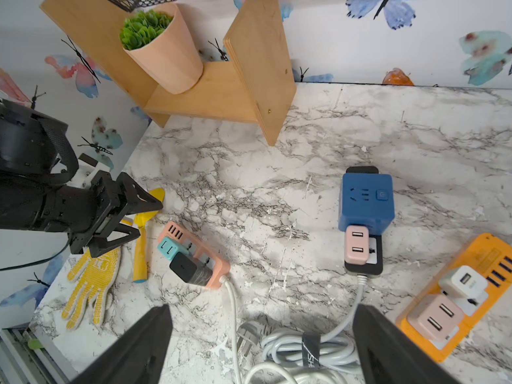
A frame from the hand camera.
Is the orange strip at 491,262 beyond where the jaws end up after a 40 centimetres advance along their pointing direction? No.
Along the line the hand is pointing, how far ahead of the fingertips does the blue cube plug at 367,201 lie in centimeters? Don't use digits. Eighteen centimetres.
The gripper must shift which way to line up with the orange strip at 491,262, left or right? Right.
I need to line up with the blue cube plug at 367,201. How far sideways in centimeters? Don't use digits. Fourteen centimetres to the right.
